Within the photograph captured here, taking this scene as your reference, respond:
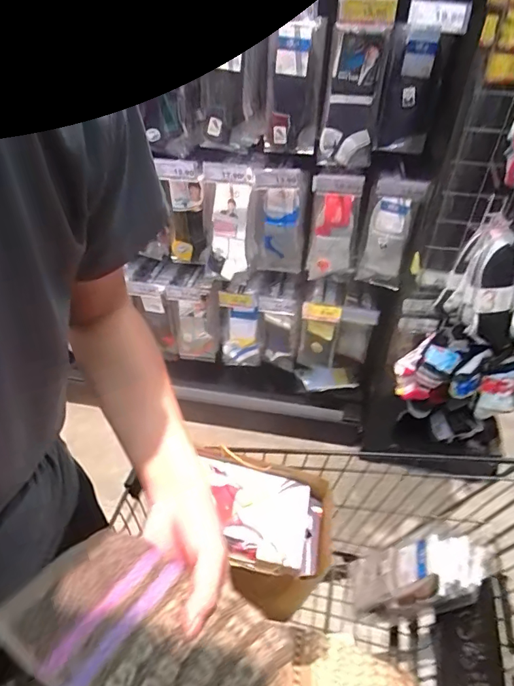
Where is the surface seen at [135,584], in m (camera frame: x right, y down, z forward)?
(-0.098, 0.196, 0.379)

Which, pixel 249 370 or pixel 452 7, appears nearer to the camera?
pixel 452 7

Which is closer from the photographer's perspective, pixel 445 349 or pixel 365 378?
pixel 445 349

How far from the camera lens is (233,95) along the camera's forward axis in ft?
3.367

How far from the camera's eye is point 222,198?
3.675 feet

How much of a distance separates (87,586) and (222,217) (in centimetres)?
91.8

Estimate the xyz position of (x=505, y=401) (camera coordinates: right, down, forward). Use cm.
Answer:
(60.2, 14.1, 113.0)

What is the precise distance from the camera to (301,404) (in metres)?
1.605

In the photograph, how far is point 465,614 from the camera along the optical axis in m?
0.685

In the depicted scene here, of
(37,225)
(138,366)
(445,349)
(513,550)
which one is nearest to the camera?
(37,225)

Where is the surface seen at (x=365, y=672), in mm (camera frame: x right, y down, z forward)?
(182, 549, 780)

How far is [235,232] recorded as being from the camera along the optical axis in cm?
113.9

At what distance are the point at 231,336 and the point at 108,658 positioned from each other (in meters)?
1.139

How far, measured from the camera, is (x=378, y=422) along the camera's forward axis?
4.893 feet

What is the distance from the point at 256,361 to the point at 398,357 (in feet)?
1.420

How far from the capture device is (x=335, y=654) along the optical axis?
77.3 centimetres

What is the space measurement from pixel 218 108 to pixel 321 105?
228mm

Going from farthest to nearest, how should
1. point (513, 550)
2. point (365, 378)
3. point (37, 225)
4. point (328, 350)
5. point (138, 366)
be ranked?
point (365, 378)
point (328, 350)
point (513, 550)
point (138, 366)
point (37, 225)

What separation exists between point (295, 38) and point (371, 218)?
414 mm

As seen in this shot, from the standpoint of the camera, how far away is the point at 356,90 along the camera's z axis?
0.921 metres

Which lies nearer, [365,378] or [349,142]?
[349,142]

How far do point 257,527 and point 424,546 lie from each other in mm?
279

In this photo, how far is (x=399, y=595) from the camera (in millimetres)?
758
